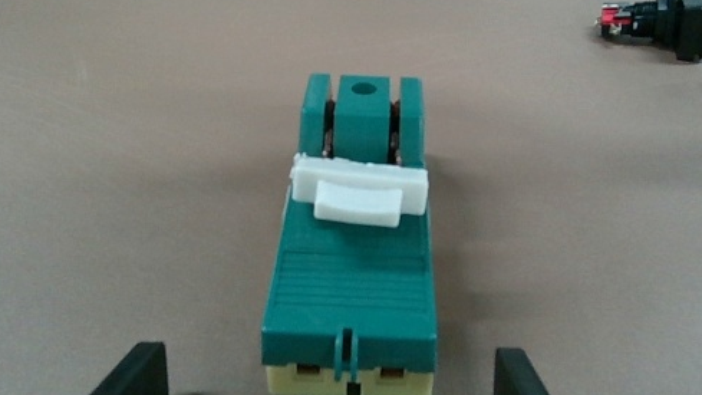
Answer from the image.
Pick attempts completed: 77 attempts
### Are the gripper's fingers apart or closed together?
Apart

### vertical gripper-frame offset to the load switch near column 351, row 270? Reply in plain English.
Go 36mm up.

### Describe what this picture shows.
A green electrical knife switch with a white handle and a cream base sits on a plain beige-grey surface, with a black and red part at the top right and two dark gripper fingertips at the bottom edge.

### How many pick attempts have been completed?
77 pick attempts have been completed.

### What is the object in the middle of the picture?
It is an electrical knife switch.

